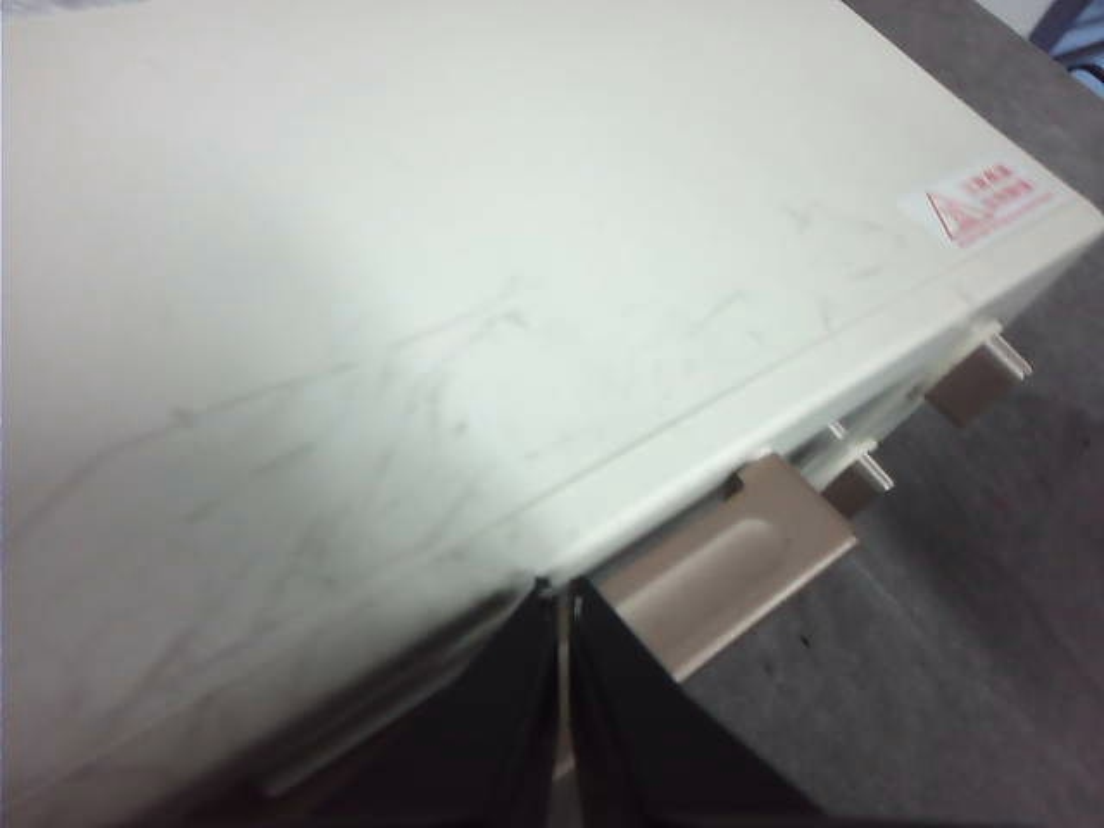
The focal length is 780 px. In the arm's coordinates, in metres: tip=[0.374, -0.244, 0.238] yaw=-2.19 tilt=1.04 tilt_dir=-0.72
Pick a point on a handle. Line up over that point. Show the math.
Handle: at (733, 585)
Where the gripper would land: (564, 573)
Offset right in the image ≈ 0.035 m
Offset up in the image ≈ 0.008 m
Image right, in the arm's axes = (cos(yaw), sin(yaw)) = (cos(-2.19), sin(-2.19)) = (-0.580, -0.814)
Image up, in the arm's axes = (-sin(yaw), cos(yaw)) = (0.814, -0.580)
Move = offset right × image right + offset up × image up = 0.035 × (-0.580, -0.814) + 0.008 × (0.814, -0.580) = (-0.014, -0.033) m
New position = tip + move = (0.374, -0.244) + (-0.014, -0.033) = (0.360, -0.277) m
Distance to move = √((-0.014)² + (-0.033)²) = 0.036 m
Lined up before the move (within 0.02 m)? 0.036 ≥ 0.02, so no
